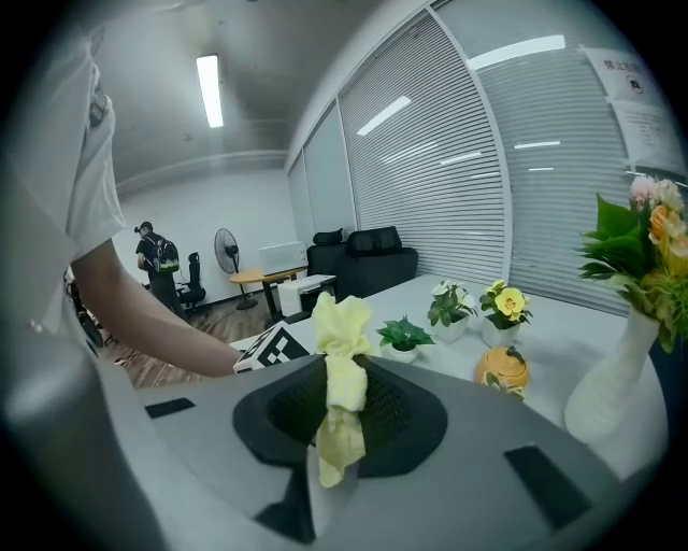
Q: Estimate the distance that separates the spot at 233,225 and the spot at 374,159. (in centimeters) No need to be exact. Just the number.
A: 280
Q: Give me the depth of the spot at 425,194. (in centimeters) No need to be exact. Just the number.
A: 80
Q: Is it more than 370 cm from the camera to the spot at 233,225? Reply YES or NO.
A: NO
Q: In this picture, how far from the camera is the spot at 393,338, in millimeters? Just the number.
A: 308
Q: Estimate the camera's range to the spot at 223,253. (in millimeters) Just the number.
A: 2460
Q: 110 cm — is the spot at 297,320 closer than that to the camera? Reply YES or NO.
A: YES
